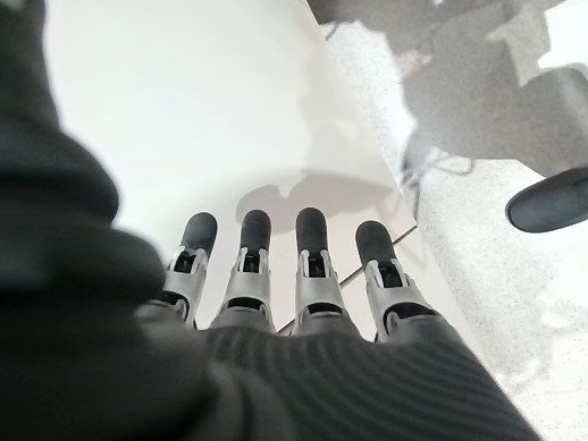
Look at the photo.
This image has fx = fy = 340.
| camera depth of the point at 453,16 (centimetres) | 52.3 |
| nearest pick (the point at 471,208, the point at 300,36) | point at 300,36 |
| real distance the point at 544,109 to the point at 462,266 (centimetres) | 23.9 |
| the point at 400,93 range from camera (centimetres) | 56.5 |
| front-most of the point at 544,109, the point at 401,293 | point at 401,293 |
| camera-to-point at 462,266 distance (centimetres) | 54.6 |
